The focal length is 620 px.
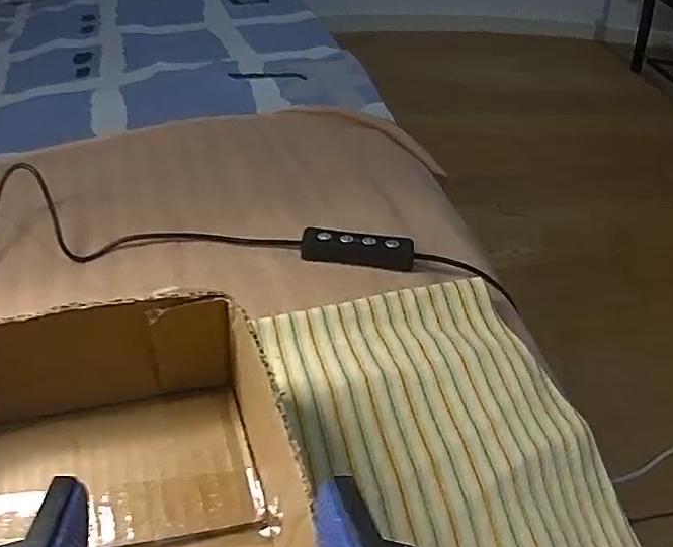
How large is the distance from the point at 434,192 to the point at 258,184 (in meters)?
0.132

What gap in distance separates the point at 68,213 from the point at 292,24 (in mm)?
465

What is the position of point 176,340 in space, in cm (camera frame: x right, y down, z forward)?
(-7.1, 3.0, 27.1)

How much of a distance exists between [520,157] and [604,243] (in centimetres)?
26.7

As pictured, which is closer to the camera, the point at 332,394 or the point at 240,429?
the point at 240,429

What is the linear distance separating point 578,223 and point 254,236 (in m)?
0.782

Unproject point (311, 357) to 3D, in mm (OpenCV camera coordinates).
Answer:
(-13, 43, 319)

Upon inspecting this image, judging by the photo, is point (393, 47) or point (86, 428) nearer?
point (86, 428)

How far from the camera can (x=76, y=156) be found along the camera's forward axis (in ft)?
1.550

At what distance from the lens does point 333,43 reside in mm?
705

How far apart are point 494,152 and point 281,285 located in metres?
0.913

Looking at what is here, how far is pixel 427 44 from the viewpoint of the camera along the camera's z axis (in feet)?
5.164

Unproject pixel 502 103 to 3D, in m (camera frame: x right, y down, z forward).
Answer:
(0.385, -0.382, 1.344)

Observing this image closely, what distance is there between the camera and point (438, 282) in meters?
0.366

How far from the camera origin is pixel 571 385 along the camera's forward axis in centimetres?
75.4

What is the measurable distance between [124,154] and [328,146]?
0.163 metres

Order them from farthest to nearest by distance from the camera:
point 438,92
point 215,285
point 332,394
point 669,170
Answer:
1. point 438,92
2. point 669,170
3. point 215,285
4. point 332,394

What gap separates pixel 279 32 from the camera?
73.5cm

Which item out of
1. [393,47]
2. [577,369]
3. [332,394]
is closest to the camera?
[332,394]

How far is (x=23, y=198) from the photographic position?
425 millimetres

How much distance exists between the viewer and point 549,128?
1.276 m

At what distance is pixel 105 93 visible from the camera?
1.942 feet
